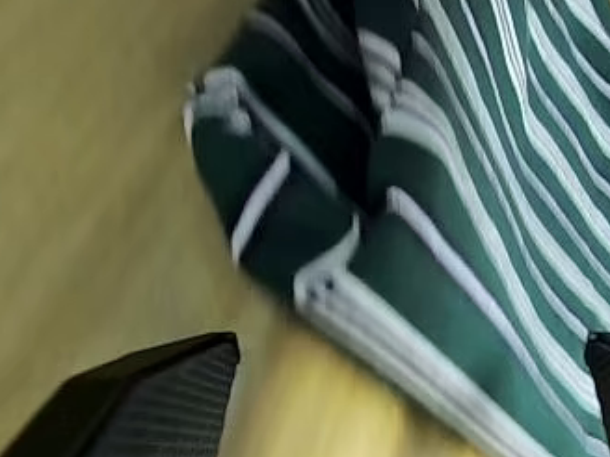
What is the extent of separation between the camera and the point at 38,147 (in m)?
0.099

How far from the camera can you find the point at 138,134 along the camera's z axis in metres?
0.109

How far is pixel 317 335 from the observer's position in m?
0.119

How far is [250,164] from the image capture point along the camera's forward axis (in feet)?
0.376

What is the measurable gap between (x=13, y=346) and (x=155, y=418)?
28 millimetres

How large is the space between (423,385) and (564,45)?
0.165 m

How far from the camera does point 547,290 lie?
170 mm

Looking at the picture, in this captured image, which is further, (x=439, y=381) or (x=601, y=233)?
(x=601, y=233)

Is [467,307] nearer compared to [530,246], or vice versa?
[467,307]

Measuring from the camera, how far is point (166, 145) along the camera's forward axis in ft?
0.366

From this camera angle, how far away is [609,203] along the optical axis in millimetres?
212

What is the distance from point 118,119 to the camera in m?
0.108

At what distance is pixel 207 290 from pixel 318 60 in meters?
0.058

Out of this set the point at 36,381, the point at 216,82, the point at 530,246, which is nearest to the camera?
the point at 36,381

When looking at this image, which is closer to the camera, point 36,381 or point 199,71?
point 36,381

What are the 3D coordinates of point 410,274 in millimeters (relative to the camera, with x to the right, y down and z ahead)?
(23, 10, 120)

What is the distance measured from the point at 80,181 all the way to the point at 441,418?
93mm

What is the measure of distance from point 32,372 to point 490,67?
13.8cm

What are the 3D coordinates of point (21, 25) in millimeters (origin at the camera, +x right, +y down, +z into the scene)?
(-43, -31, 103)

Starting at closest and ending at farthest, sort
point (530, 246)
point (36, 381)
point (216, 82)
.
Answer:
point (36, 381) < point (216, 82) < point (530, 246)

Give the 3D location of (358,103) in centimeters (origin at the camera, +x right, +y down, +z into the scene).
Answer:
(1.2, -2.8, 13.3)

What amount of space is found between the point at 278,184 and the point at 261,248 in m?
0.013

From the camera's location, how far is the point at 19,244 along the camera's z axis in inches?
3.71
